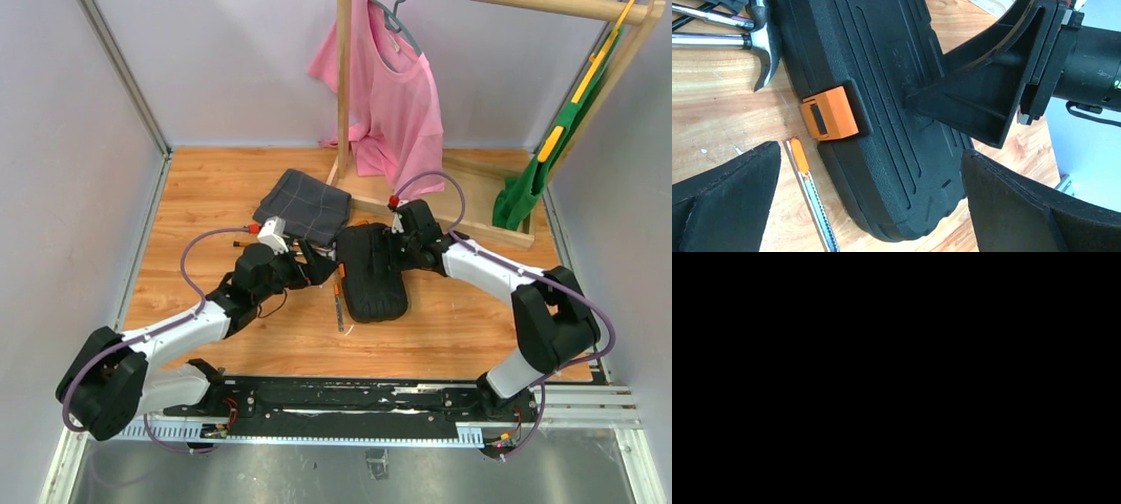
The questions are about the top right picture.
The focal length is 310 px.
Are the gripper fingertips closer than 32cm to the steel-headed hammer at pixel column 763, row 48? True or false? True.
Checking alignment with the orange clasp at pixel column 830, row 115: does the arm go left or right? Left.
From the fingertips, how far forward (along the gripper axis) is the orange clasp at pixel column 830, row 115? Approx. 5.9cm.
